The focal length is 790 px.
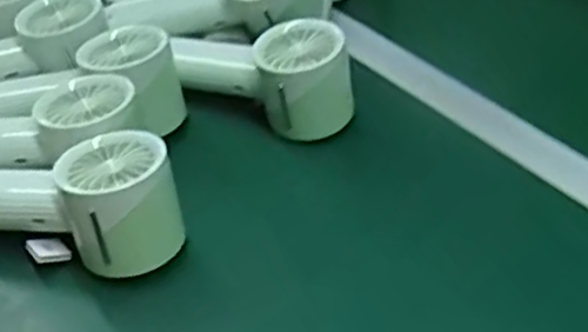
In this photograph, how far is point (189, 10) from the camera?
2.032 feet

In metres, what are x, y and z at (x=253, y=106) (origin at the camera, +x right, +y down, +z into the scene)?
(-0.030, -0.044, 0.578)

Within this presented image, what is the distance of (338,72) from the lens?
0.534 m

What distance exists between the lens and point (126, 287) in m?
0.464

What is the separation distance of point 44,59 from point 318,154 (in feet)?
0.679

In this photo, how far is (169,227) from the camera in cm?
44.6

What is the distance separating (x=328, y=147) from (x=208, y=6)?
0.159 m

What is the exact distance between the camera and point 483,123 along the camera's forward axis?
1.801 ft

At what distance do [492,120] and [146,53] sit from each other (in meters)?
0.243

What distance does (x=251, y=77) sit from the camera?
557 millimetres

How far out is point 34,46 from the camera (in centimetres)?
56.4

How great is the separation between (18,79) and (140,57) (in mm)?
100

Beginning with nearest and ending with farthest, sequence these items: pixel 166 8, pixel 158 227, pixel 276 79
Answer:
pixel 158 227 → pixel 276 79 → pixel 166 8

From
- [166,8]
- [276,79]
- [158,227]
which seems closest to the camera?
[158,227]

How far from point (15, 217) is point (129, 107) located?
93 millimetres

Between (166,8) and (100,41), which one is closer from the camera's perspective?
(100,41)

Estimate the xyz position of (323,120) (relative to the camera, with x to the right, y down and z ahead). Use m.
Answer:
(0.021, -0.031, 0.546)

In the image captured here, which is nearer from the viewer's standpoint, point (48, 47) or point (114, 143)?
point (114, 143)

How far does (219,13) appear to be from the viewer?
0.618m

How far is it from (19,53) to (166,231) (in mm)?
214

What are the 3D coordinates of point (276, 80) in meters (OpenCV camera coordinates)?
(-0.011, -0.057, 0.524)

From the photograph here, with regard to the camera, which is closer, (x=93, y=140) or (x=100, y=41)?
(x=93, y=140)

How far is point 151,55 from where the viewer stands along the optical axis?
1.731ft
